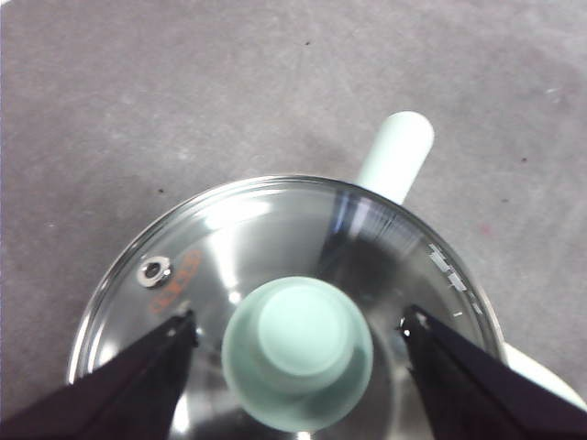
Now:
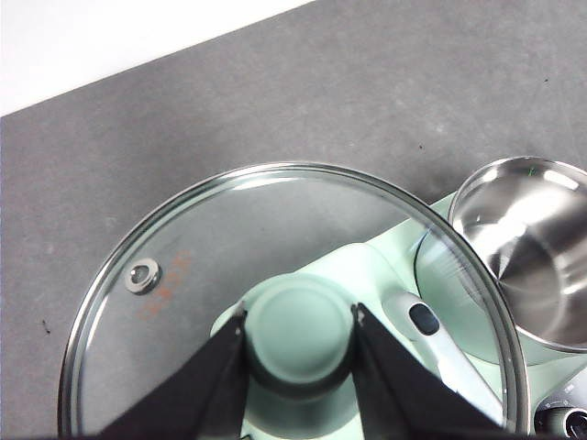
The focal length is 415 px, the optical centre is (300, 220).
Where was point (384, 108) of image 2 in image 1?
[94, 152]
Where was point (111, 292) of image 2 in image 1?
moved
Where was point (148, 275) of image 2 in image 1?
moved
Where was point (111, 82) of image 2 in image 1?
out of view
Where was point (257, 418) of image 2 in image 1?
moved
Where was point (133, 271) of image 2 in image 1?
moved
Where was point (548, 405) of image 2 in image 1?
out of view
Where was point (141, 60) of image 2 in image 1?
out of view
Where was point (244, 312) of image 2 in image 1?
on the gripper
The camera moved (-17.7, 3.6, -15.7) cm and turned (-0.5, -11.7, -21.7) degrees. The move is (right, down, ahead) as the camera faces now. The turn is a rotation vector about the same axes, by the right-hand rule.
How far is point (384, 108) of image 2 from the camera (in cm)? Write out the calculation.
In image 1: (94, 152)
Lens distortion: small
With the camera's turn undone = (94, 152) rotated by (0.5, 11.7, 21.7) degrees = (226, 101)
Shift in x = 226 - 384 = -158 px
Pixels from centre = 226 - 300 = -74 px
Depth = (focal length * move right - pixels from centre * move ahead) / shift = (415 * (-17.7) - (-74) * (-15.7)) / (-158) = (-7345.5 - 1161.8) / (-158) = -8507.3 / (-158) = 53.8 cm
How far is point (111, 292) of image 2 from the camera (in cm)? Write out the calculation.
In image 1: it moved, so can't triangulate
Depth ~ 14.8 cm
